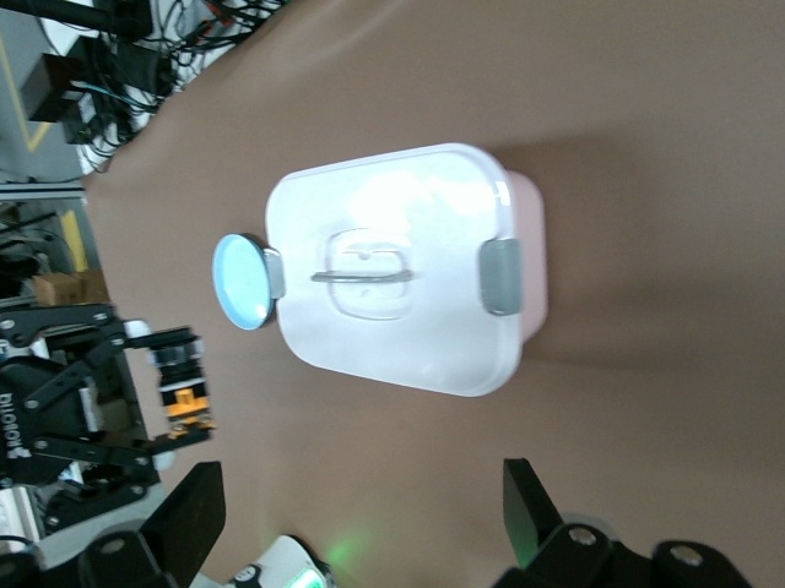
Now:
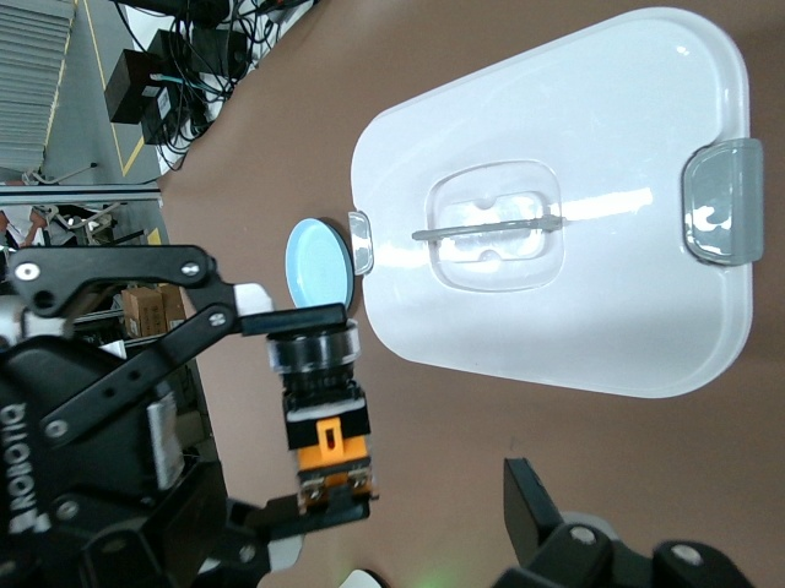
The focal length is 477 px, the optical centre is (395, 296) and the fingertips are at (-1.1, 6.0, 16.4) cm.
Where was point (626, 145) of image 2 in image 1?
[446, 231]
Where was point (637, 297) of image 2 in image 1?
[455, 330]
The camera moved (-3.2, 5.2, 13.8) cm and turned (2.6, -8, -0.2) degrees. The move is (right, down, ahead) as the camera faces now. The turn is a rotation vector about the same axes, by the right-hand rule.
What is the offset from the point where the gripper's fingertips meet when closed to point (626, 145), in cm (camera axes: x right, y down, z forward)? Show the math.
Same point in image 1: (446, 231)
Lens distortion: small
Corrected for the turn = (446, 231) rotated by (-2.6, 8, 0.2) degrees = (515, 252)
Parallax in x = 515 - 626 = -111 px
Pixels from centre = 515 - 395 = 120 px
Depth = (focal length * move right - pixels from centre * move ahead) / parallax = (477 * (-3.2) - 120 * 13.8) / (-111) = (-1526.4 - 1656) / (-111) = -3182.4 / (-111) = 28.7 cm
Right of the camera ≈ 14.0 cm
Down from the camera ≈ -9.2 cm
Offset = (right, down, depth) - fingertips = (14.0, -9.2, 28.7) - (-1.1, 6.0, 16.4) = (15.1, -15.2, 12.3) cm
If I closed now, would that point be between the fingertips? no
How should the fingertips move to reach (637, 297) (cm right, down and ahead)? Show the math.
Same point in image 1: (455, 330)
Lens distortion: small
Corrected for the turn = (455, 330) rotated by (-2.6, 8, 0.2) degrees = (525, 353)
Parallax in x = 525 - 637 = -112 px
Pixels from centre = 525 - 395 = 130 px
Depth = (focal length * move right - pixels from centre * move ahead) / parallax = (477 * (-3.2) - 130 * 13.8) / (-112) = (-1526.4 - 1794) / (-112) = -3320.4 / (-112) = 29.6 cm
Right of the camera = (x - centre x) * depth / focal length = (637 - 395) * 29.6 / 477 = 15.0 cm
Down from the camera = (y - centre y) * depth / focal length = (297 - 296) * 29.6 / 477 = 0.1 cm
Offset = (right, down, depth) - fingertips = (15.0, 0.1, 29.6) - (-1.1, 6.0, 16.4) = (16.1, -5.9, 13.2) cm
If I closed now, would that point be between the fingertips? no
